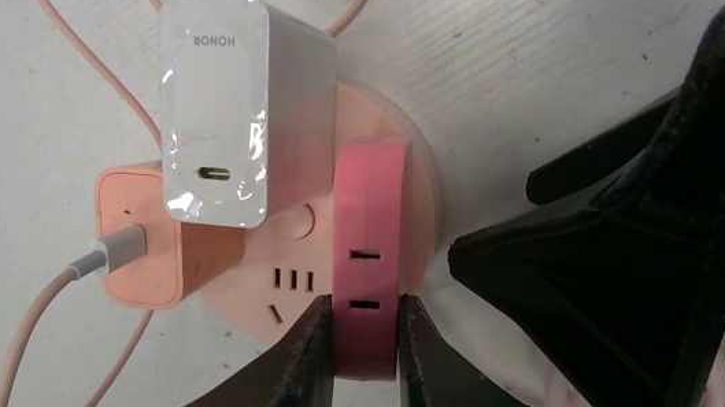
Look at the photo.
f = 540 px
To crop this photo so the white charger block at (248, 73) stays in but the pink socket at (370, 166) is cut off, which side should I trim from, left or right?
Answer:
right
With pixel x growing to the right, is the x of the pink socket minus the x of the white charger block at (248, 73) negative or positive?
Answer:
positive
